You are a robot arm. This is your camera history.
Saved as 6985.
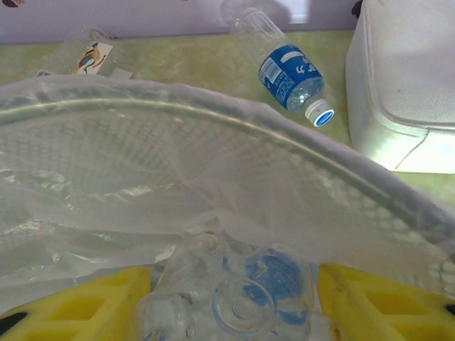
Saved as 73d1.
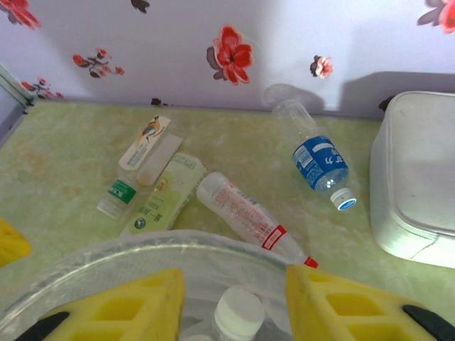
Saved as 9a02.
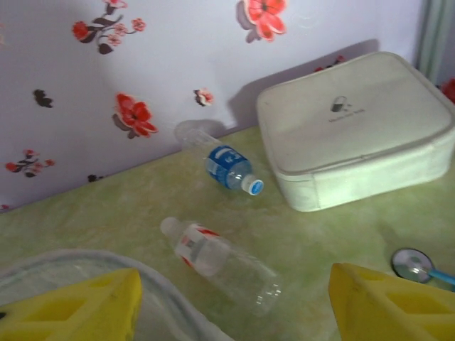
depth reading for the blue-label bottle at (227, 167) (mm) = 478
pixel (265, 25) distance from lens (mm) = 486
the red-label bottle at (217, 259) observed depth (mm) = 400
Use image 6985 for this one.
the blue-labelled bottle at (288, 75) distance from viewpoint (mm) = 352
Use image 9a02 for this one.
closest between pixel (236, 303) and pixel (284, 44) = pixel (236, 303)
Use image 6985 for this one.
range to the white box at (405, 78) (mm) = 288
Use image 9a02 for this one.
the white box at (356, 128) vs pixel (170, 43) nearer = white box at (356, 128)
